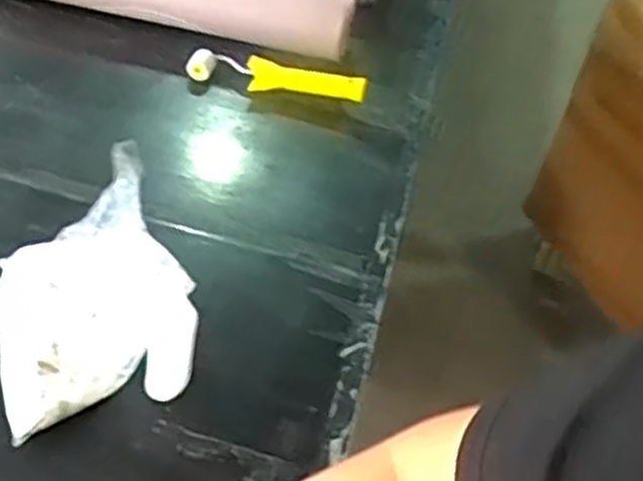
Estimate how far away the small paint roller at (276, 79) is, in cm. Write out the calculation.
Opposite edges: (186, 64), (366, 90)
Real size ≈ 21.3 cm
Apparent size = √((366 - 186)² + (90 - 64)²) = 182 px
Focal length ≈ 800 px
Depth = focal length × real size / apparent size = 800 × 21.3 / 182 = 93.6 cm
